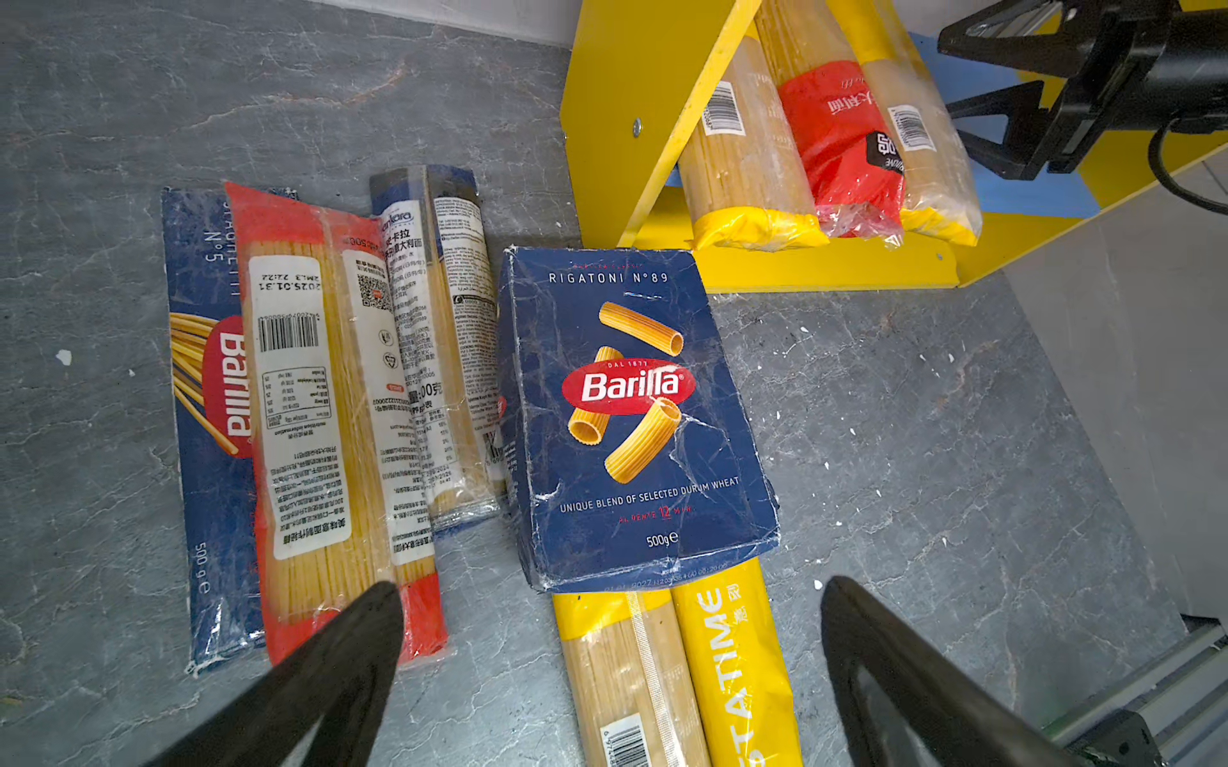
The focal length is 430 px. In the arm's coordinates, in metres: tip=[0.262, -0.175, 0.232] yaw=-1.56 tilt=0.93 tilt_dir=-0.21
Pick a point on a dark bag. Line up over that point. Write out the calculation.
Dark bag: at (439, 346)
Where the gripper would land: (513, 589)
Gap right in the picture ≈ -0.065 m
Gap up in the picture ≈ 0.140 m
Picture right, in the arm's axes = (cos(yaw), sin(yaw)) = (cos(-1.56), sin(-1.56)) = (0.011, -1.000)
Picture up, in the arm's axes = (-sin(yaw), cos(yaw)) = (1.000, 0.011)
Move = gap right × picture right + gap up × picture up = -0.065 × (0.011, -1.000) + 0.140 × (1.000, 0.011) = (0.139, 0.067) m
New position = tip + move = (0.262, -0.175) + (0.139, 0.067) = (0.401, -0.108) m
Distance to move = √(0.139² + 0.067²) = 0.154 m
Lined up before the move (within 0.02 m)? 0.154 ≥ 0.02, so no
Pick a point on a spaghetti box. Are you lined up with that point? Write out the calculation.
Spaghetti box: at (212, 397)
Where the gripper would land: (513, 589)
Gap right in the picture ≈ -0.177 m
Gap up in the picture ≈ 0.092 m
Picture right, in the arm's axes = (cos(yaw), sin(yaw)) = (cos(-1.56), sin(-1.56)) = (0.011, -1.000)
Picture up, in the arm's axes = (-sin(yaw), cos(yaw)) = (1.000, 0.011)
Move = gap right × picture right + gap up × picture up = -0.177 × (0.011, -1.000) + 0.092 × (1.000, 0.011) = (0.090, 0.178) m
New position = tip + move = (0.262, -0.175) + (0.090, 0.178) = (0.352, 0.003) m
Distance to move = √(0.090² + 0.178²) = 0.199 m
Lined up (within 0.02 m)? 0.199 ≥ 0.02, so no
